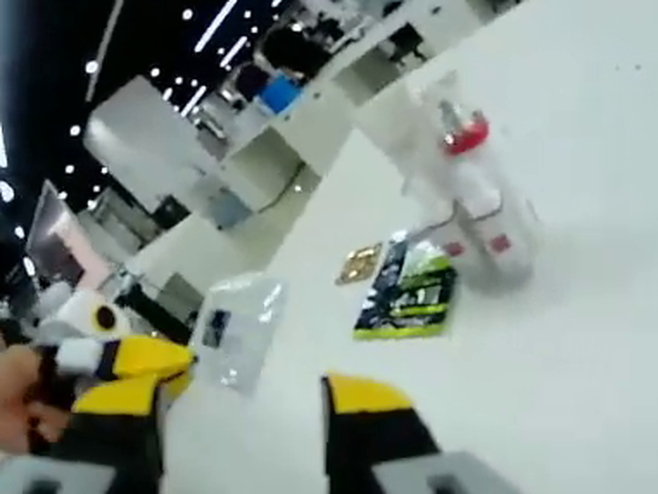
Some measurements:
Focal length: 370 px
- Quick one: depth of pixel (192, 49)?
a: 921 cm
b: 1845 cm
c: 460 cm
- c: 460 cm
- Which is the more distant of the dark green packet located at (413, 291) and the bottles located at (482, 201)?
a: the dark green packet
b: the bottles
- a: the dark green packet
- camera to pixel (249, 9) distance pls
a: 904 cm
b: 477 cm
c: 252 cm
d: 133 cm
- b: 477 cm
- the depth at pixel (451, 156)?
a: 12 cm
b: 26 cm
- b: 26 cm
- Roughly how far is the bottles located at (482, 201) from the dark green packet located at (413, 291) in the actual scene?
a: 15 cm
b: 9 cm
- a: 15 cm
- What is the distance between the camera and pixel (44, 114)?
a: 633 cm
b: 307 cm
- b: 307 cm
- quick check: pixel (261, 467) or pixel (297, 95) closer to cam?
a: pixel (261, 467)
b: pixel (297, 95)
- a: pixel (261, 467)
- Estimate the true distance between pixel (451, 156) and pixel (261, 467).
a: 33 cm
b: 19 cm
c: 58 cm
d: 102 cm
- a: 33 cm
